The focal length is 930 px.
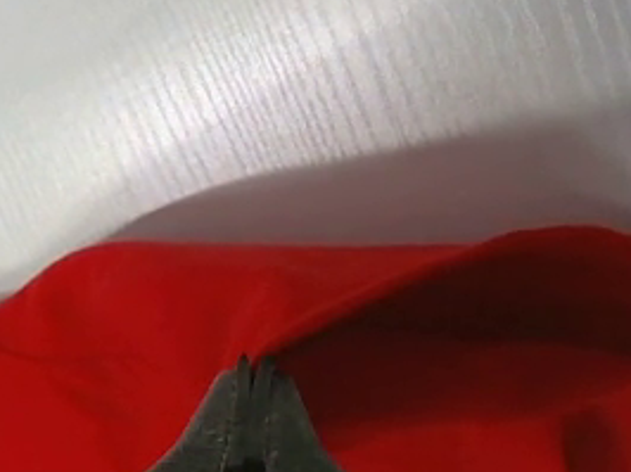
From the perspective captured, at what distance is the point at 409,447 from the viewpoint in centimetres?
22.8

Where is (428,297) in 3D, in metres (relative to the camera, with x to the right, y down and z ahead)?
(0.027, 0.015, 0.222)

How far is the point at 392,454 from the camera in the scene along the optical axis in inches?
9.05

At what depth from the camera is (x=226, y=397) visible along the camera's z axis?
12.9 cm

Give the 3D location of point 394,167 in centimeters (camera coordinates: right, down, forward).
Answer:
(1.9, -1.6, 22.7)

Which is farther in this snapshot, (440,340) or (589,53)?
(440,340)

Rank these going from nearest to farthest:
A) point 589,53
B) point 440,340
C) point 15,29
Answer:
point 589,53 → point 440,340 → point 15,29

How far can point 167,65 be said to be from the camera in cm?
23.9

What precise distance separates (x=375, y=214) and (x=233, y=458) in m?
0.134

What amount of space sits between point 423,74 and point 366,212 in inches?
1.46

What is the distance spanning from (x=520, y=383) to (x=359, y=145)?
69 millimetres

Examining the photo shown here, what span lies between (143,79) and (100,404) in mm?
99

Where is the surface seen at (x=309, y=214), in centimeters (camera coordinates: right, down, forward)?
(-0.2, -0.5, 23.8)

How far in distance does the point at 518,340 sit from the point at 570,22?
74 millimetres

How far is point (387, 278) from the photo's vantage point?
22.1 cm

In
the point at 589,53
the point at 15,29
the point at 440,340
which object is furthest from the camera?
the point at 15,29

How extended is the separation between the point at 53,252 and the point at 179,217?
0.146ft

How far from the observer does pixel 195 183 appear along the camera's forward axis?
0.247 meters

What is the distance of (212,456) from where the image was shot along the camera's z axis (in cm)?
10.5

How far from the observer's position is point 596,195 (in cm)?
21.3

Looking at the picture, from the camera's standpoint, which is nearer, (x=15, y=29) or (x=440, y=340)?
(x=440, y=340)

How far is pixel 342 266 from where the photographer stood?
0.230m
